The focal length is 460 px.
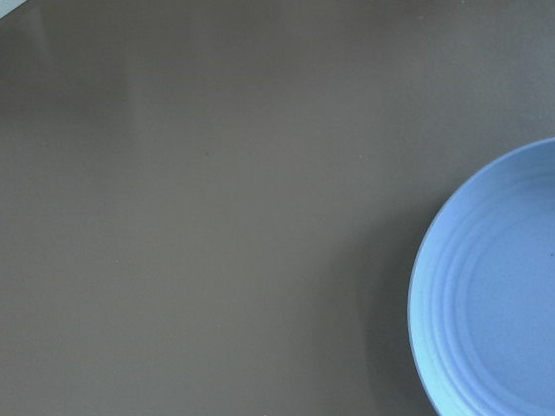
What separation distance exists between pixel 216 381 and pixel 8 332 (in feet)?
0.50

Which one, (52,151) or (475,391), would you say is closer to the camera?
(475,391)

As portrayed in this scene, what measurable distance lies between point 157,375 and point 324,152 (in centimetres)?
19.3

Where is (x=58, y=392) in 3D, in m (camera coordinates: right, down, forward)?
(-0.152, 0.129, 0.313)

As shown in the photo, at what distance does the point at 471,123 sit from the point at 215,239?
0.20 metres

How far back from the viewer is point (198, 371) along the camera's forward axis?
31.2cm

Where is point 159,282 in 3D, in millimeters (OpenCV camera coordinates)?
(-83, 52, 318)

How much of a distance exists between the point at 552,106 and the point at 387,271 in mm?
161

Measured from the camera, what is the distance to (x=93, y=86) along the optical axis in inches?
13.09

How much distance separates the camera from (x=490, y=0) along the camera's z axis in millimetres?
328

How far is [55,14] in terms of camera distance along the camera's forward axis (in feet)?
1.11

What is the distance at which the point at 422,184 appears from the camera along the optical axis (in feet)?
1.05

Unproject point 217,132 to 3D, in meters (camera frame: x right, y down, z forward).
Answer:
(-0.043, -0.053, 0.326)

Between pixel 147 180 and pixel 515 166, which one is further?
pixel 147 180

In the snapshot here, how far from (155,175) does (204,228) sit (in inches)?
2.03

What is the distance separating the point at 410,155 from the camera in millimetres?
321

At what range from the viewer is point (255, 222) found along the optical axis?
32.0 cm

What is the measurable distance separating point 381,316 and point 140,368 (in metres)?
0.17

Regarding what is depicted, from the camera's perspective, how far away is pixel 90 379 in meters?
0.31

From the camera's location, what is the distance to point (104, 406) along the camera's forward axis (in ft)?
1.02

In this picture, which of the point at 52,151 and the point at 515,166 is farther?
the point at 52,151
